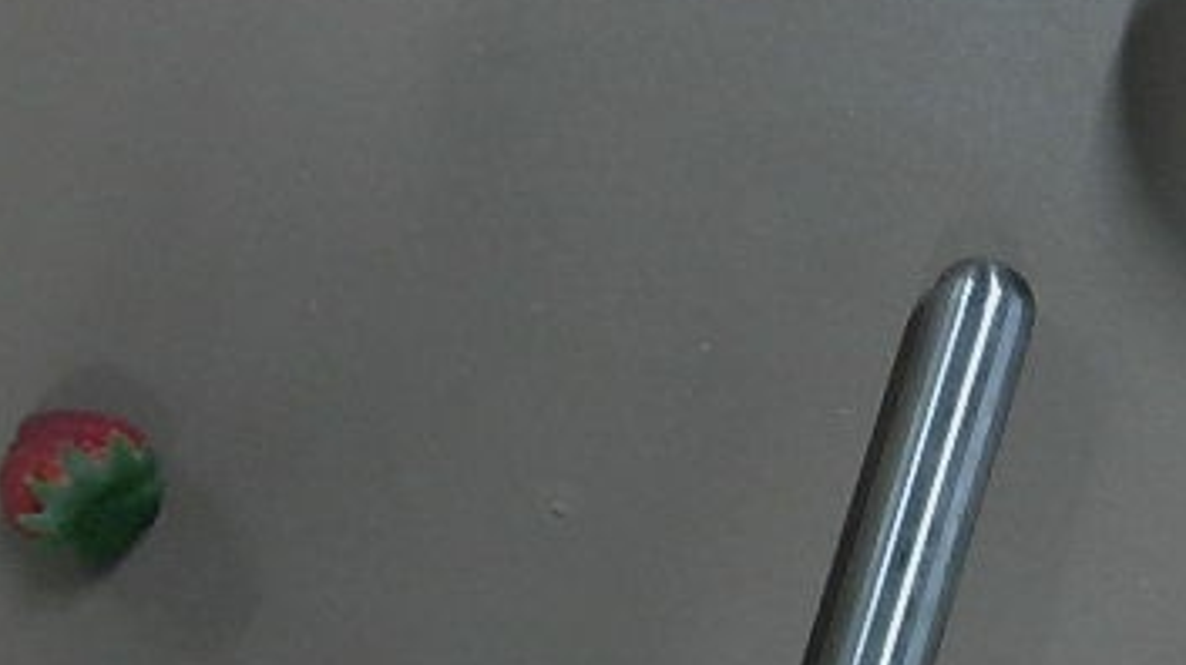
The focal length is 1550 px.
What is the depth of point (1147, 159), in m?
0.37
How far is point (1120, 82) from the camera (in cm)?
37.0
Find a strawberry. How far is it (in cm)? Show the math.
Position in the image: (82, 468)
Endpoints: (11, 451), (156, 512)
Span in pixels = sqrt((156 - 11)^2 + (512 - 451)^2) = 157 px
True span ≈ 3.2 cm
Depth = focal length * true span / span in pixels = 1550 * 3.2 / 157 = 31.6 cm
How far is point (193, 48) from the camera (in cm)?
36.3
